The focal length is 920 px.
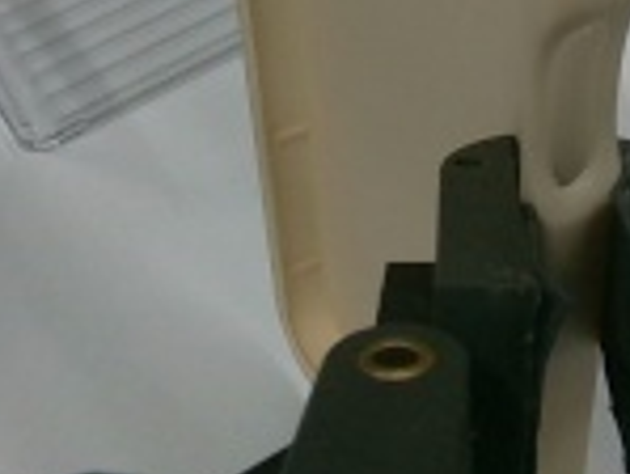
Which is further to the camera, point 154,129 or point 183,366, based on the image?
point 154,129

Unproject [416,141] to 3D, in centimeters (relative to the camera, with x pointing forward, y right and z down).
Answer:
(10.7, 1.2, -1.1)

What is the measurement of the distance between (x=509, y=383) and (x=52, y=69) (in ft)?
0.761

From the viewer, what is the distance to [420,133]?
0.105 meters

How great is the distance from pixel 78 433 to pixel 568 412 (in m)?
0.147

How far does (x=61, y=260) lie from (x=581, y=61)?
194mm

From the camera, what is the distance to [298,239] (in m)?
0.172

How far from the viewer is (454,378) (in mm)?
67

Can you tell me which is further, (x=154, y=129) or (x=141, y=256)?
(x=154, y=129)

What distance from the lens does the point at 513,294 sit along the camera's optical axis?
0.071 meters

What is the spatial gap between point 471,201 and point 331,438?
2.8 centimetres

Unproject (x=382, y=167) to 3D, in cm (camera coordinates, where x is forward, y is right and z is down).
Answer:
(12.5, 1.0, -1.0)

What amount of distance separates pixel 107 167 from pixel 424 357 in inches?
7.92

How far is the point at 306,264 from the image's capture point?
0.577 ft

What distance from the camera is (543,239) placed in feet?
0.272

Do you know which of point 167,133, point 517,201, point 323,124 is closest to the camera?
point 517,201

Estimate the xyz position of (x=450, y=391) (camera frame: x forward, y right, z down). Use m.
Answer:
(0.066, 0.010, 0.011)

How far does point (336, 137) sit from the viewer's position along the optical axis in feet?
0.456

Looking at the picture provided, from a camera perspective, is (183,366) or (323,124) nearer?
(323,124)

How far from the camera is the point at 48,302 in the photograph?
0.784ft

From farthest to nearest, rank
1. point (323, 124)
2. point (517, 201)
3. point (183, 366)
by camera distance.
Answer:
point (183, 366)
point (323, 124)
point (517, 201)

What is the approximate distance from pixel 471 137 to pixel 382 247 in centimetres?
5.0

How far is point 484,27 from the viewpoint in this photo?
83 mm
